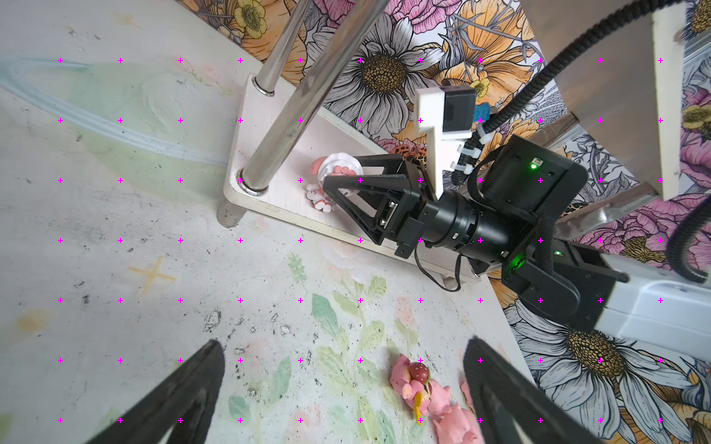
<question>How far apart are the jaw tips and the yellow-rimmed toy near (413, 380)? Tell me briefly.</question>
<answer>About 25.1cm from the yellow-rimmed toy near (413, 380).</answer>
